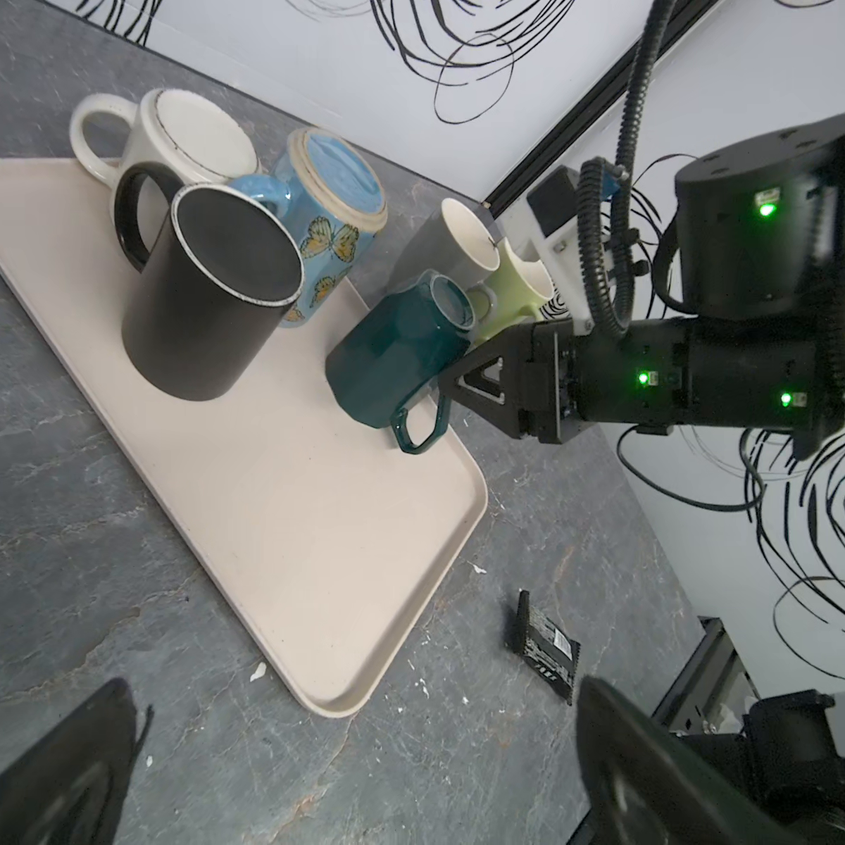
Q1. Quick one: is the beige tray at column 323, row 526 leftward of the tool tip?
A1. yes

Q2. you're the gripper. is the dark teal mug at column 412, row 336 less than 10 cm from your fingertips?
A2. no

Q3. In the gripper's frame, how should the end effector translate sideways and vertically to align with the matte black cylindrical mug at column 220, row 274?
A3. left: 6.8 cm, up: 4.6 cm

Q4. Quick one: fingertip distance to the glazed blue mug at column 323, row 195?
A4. approx. 28.7 cm

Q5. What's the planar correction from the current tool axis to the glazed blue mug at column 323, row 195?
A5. left: 1.9 cm, up: 7.8 cm

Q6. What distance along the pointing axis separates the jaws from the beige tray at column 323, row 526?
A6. approx. 20.9 cm

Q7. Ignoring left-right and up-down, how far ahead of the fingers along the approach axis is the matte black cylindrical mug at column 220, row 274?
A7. approx. 18.8 cm

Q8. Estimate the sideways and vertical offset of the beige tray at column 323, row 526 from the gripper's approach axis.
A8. left: 2.2 cm, down: 11.8 cm

